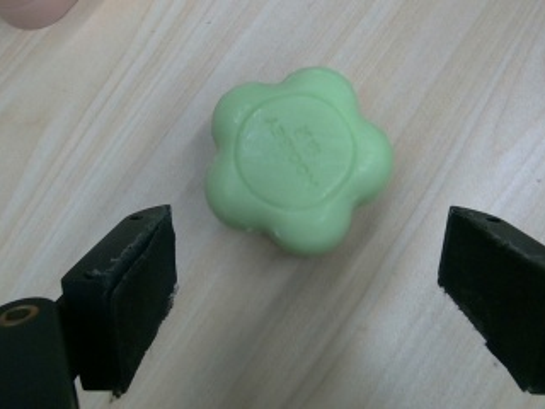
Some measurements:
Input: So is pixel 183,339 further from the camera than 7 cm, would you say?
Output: Yes.
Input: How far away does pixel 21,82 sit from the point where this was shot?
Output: Approx. 16.5 cm.
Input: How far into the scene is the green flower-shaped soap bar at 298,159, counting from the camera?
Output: Approx. 11.7 cm.
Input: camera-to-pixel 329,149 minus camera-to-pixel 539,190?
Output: Approx. -3.0 cm.
